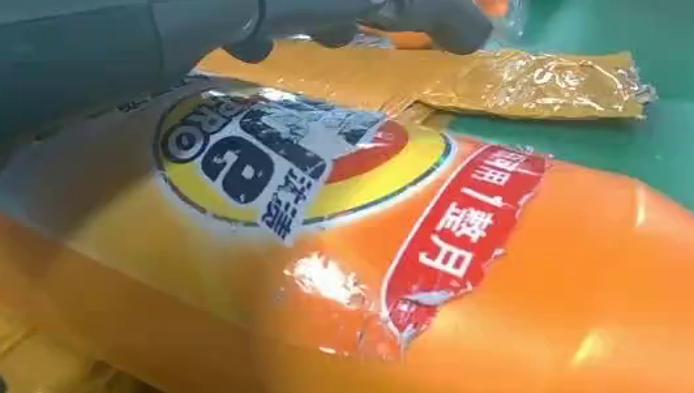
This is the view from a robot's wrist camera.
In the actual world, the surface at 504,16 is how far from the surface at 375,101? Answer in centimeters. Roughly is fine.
That's roughly 14 centimeters.
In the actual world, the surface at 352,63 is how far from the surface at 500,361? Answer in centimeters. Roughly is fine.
That's roughly 33 centimeters.
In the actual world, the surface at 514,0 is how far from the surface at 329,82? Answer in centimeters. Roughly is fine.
That's roughly 15 centimeters.
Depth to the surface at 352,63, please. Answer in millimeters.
The camera is 389 millimeters from the surface at 352,63.
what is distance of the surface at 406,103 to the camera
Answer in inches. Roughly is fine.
Somewhere near 12 inches.
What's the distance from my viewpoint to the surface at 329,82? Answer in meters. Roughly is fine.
The camera is 0.35 meters from the surface at 329,82.
